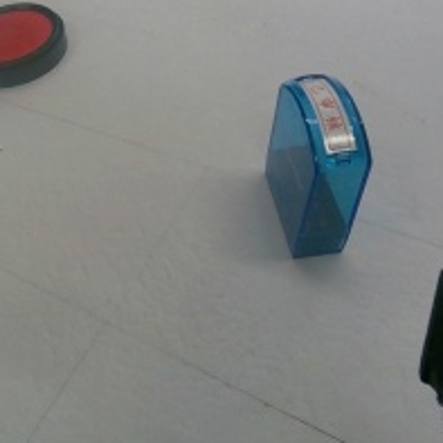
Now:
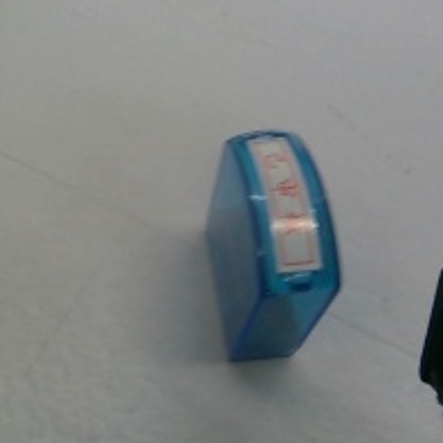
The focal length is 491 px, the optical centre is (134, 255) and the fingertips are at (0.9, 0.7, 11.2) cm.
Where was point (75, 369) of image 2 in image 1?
[174, 271]
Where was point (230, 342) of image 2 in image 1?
[291, 243]
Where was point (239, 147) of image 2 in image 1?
[291, 85]
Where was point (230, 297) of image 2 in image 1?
[289, 209]
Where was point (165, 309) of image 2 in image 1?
[239, 228]
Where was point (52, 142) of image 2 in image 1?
[139, 122]
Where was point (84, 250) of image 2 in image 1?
[172, 193]
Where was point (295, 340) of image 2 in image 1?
[342, 232]
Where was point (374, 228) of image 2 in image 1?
[399, 163]
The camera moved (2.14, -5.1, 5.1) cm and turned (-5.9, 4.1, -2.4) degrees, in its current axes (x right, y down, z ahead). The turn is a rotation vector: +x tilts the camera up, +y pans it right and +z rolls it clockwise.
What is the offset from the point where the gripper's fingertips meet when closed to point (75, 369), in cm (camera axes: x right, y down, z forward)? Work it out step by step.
In image 1: (174, 271)
Lens distortion: small
Without the rotation = (174, 271) rotated by (5.9, -4.1, 2.4) degrees = (139, 221)
Parallax in y = 221 - 369 = -148 px
Pixels from centre = 221 - 255 = -34 px
Depth = (focal length * move down - pixels from centre * move ahead) / parallax = (491 * (-5.1) - (-34) * 5.1) / (-148) = (-2504.1 - (-173.4)) / (-148) = -2330.7 / (-148) = 15.7 cm
Right of the camera = (x - centre x) * depth / focal length = (75 - 134) * 15.7 / 491 = -1.9 cm
Down from the camera = (y - centre y) * depth / focal length = (369 - 255) * 15.7 / 491 = 3.6 cm
From the fingertips = (right, down, depth) - fingertips = (-1.9, 3.6, 15.7) - (0.9, 0.7, 11.2) = (-2.8, 2.9, 4.5) cm
Would closing now pinch that exact spot? no
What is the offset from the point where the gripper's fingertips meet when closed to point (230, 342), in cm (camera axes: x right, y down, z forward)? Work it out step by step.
In image 1: (291, 243)
Lens distortion: small
Without the rotation = (291, 243) rotated by (5.9, -4.1, 2.4) degrees = (255, 199)
Parallax in y = 199 - 342 = -143 px
Pixels from centre = 199 - 255 = -56 px
Depth = (focal length * move down - pixels from centre * move ahead) / parallax = (491 * (-5.1) - (-56) * 5.1) / (-143) = (-2504.1 - (-285.6)) / (-143) = -2218.5 / (-143) = 15.5 cm
Right of the camera = (x - centre x) * depth / focal length = (230 - 134) * 15.5 / 491 = 3.0 cm
Down from the camera = (y - centre y) * depth / focal length = (342 - 255) * 15.5 / 491 = 2.7 cm
From the fingertips = (right, down, depth) - fingertips = (3.0, 2.7, 15.5) - (0.9, 0.7, 11.2) = (2.1, 2.0, 4.3) cm
Would closing now pinch that exact spot? no
